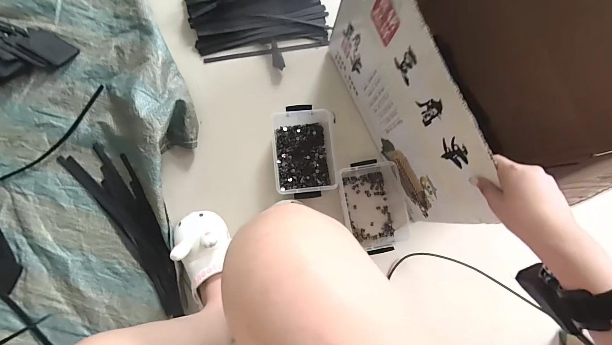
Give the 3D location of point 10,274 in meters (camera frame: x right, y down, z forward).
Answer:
(-0.601, 0.206, 0.605)

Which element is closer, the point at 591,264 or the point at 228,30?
the point at 591,264

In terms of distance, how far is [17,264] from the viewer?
61.2 cm

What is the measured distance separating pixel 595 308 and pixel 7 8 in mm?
1155

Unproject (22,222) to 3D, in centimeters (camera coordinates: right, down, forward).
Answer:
(-59.9, 10.6, 62.9)

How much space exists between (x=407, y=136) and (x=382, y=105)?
81 millimetres

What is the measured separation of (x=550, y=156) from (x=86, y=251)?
0.970 metres

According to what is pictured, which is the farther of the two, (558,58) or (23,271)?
(23,271)

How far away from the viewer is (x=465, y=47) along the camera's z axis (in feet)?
2.305

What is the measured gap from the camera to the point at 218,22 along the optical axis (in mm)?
684

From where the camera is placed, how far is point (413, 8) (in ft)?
1.248

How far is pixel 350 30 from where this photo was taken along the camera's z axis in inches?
22.99

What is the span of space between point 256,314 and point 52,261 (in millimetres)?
672

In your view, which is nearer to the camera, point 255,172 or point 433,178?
point 433,178

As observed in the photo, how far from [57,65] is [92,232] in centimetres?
38.3

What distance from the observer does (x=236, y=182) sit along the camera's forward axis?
0.667 meters

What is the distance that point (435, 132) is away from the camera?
0.450m

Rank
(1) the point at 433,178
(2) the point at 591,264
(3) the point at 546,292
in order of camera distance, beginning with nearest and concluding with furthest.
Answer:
(2) the point at 591,264, (3) the point at 546,292, (1) the point at 433,178

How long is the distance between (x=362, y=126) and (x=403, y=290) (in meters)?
0.377

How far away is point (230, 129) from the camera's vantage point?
2.248 ft

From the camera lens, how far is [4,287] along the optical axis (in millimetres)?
601

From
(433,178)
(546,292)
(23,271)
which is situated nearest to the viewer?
(546,292)

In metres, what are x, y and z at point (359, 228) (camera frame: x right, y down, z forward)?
(0.119, 0.124, 0.662)
